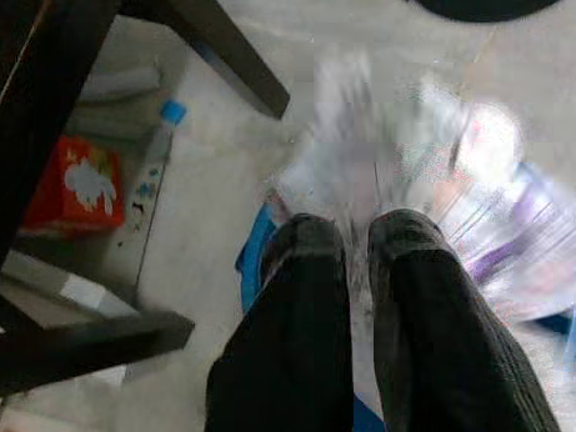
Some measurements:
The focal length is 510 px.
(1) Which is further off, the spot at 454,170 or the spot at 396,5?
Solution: The spot at 396,5
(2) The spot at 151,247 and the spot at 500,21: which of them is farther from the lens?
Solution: The spot at 151,247
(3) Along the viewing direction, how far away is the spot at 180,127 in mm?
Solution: 754 mm
